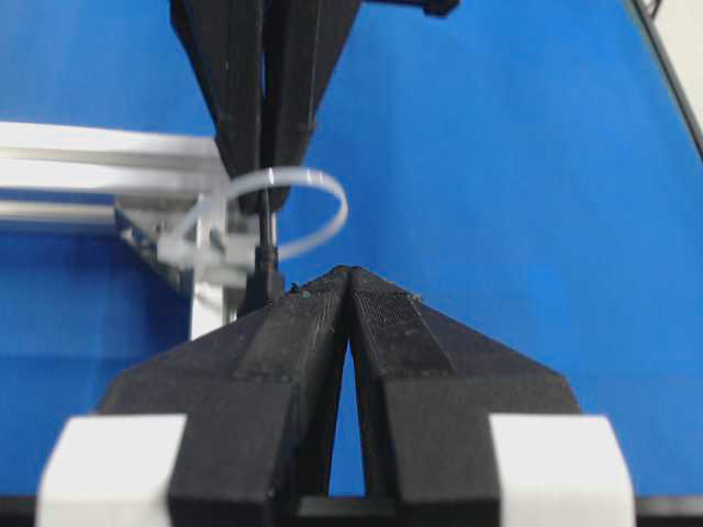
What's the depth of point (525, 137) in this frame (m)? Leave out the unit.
0.355
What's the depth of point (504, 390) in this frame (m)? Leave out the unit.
0.072
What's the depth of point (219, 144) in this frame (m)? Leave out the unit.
0.214
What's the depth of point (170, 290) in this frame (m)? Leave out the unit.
0.266
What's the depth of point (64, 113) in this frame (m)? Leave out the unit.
0.300
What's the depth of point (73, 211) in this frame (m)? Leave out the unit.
0.264
